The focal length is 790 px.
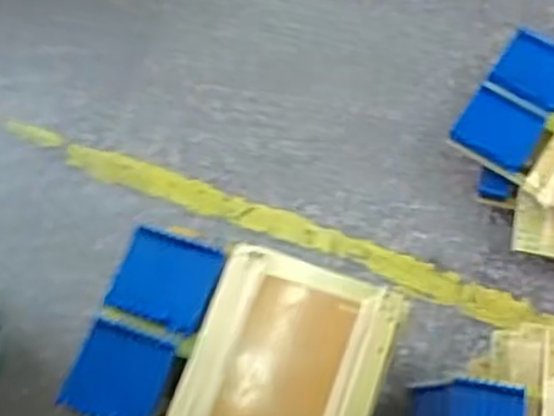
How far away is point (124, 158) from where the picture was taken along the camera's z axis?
1.25 m

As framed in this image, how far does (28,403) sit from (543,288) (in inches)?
29.18

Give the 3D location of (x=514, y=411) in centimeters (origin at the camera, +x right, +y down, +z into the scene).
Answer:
(25.8, 22.1, 85.8)

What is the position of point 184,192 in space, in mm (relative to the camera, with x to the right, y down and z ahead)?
(-141, -24, 1216)

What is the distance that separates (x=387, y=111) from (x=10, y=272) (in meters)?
0.63

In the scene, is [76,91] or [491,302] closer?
[491,302]

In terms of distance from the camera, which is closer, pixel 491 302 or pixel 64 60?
pixel 491 302

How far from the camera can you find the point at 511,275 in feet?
3.74

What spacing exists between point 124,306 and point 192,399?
13.0 cm

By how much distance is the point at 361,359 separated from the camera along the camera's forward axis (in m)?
0.85

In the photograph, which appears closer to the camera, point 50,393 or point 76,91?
point 50,393

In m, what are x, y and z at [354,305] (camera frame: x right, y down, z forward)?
(0.084, 0.105, 0.864)

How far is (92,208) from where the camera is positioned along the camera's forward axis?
1219 millimetres

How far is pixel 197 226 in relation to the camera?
1206 millimetres

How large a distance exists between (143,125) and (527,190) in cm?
60.0

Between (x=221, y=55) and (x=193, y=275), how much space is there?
53.8cm

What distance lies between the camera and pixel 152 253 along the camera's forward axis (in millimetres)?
898

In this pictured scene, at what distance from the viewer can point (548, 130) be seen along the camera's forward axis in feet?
3.69

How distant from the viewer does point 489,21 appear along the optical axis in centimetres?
128.8

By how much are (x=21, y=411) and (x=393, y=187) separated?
616mm

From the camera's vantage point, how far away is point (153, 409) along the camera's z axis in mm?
845
